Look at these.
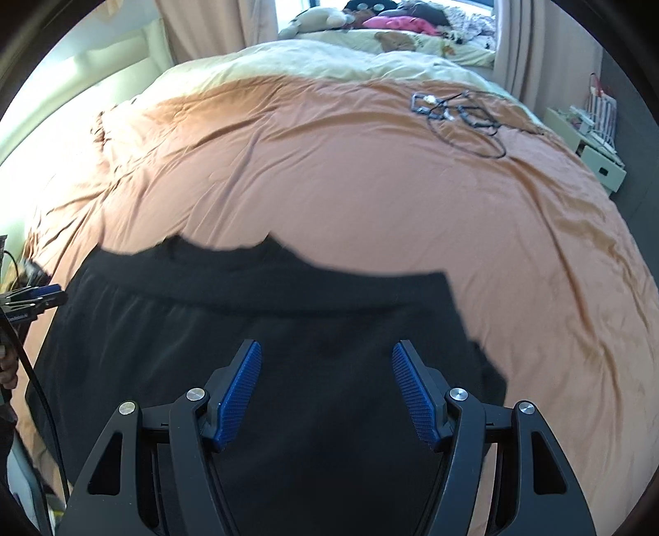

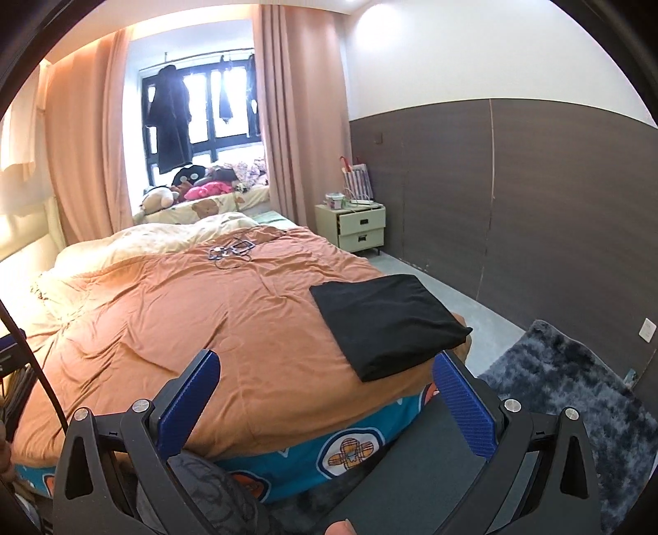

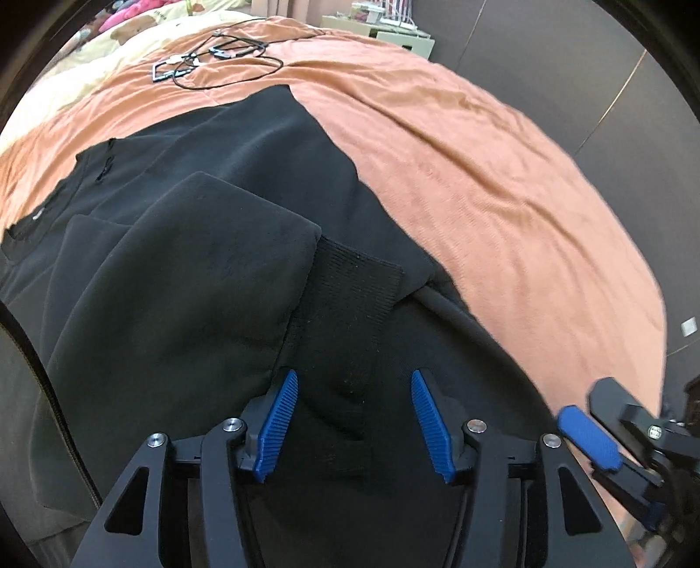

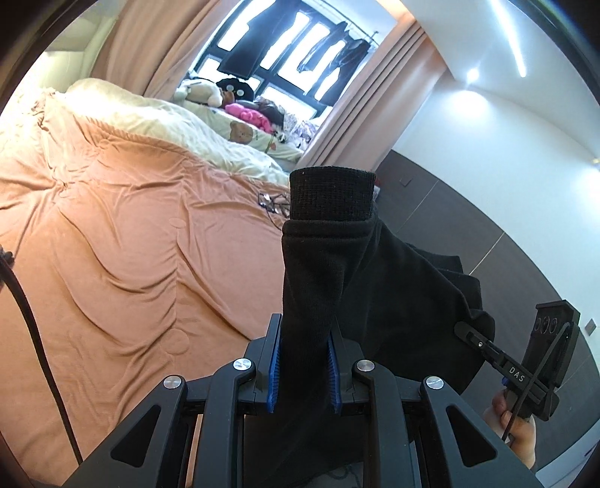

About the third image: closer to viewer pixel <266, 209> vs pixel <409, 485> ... pixel <409, 485>
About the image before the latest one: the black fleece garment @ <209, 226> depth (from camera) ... 12.0cm
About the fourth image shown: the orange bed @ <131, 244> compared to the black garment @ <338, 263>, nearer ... the black garment
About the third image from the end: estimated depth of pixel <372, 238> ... 204.2cm
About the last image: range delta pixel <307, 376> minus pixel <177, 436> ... 5.3cm
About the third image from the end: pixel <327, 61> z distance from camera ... 173.2cm
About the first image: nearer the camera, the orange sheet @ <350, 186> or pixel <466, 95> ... the orange sheet @ <350, 186>
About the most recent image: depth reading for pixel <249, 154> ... 118.7cm
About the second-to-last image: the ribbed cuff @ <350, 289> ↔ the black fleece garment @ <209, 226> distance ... 8.0cm
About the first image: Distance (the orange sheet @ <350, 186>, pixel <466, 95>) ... 55.7cm
